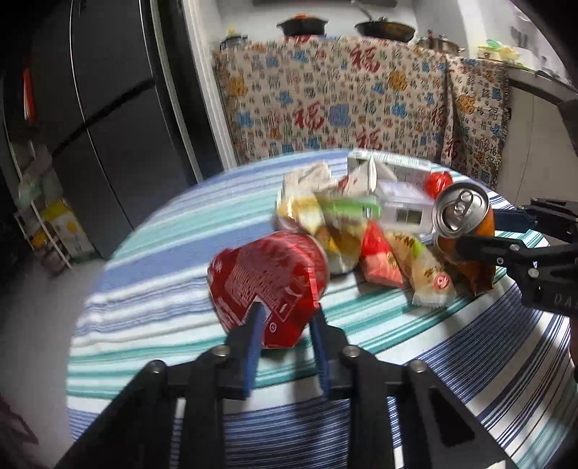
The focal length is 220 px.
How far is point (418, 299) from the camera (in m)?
0.135
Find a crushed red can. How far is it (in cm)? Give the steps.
Position in the image: (281, 271)
Opposite edges: (256, 240), (292, 346)
Span in the image = sqrt((292 - 256)^2 + (346 - 240)^2) = 112 px
Physical span ≈ 6.8 cm
Distance = focal length * physical span / span in the image = 220 * 6.8 / 112 = 13.4 cm
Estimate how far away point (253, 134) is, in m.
0.717
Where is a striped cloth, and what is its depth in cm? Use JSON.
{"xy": [277, 427], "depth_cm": 9.8}
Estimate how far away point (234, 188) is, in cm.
34.1
